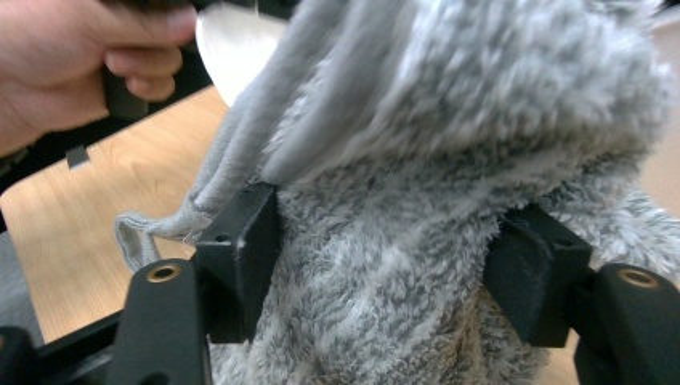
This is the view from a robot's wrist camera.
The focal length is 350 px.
### I'd like to know the distance between the spot at 117,194 and the spot at 382,353. Give it in cm. Number only.
34.0

### I'd like to know the distance between the spot at 505,31 and the spot at 154,169. Give it in cm. Number only.
37.1

### I'd like to know the distance between the spot at 64,356 and the spot at 530,294. Give it in cm. Number only.
26.1

### Checking: how far is the spot at 440,231 from my camera right now? Give it in cm. Number only.
8.2

### Camera-to-spot at 117,194 range? Give it in cm. Number only.
33.7

### depth from camera for the spot at 64,356
Give it in cm. Number only.
21.0

### Which is the more distant of the spot at 154,169 and the spot at 382,353?
spot at 154,169

### Estimate the distance from the camera to the spot at 530,294. Give it in cm. Number only.
7.2

